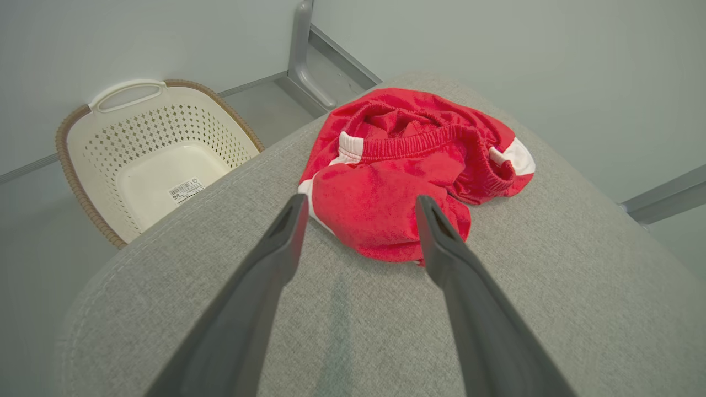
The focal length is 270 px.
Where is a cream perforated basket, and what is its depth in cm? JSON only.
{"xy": [165, 130], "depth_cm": 54.0}
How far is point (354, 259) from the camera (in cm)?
19.3
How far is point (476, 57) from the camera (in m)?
0.61
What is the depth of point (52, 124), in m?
0.39
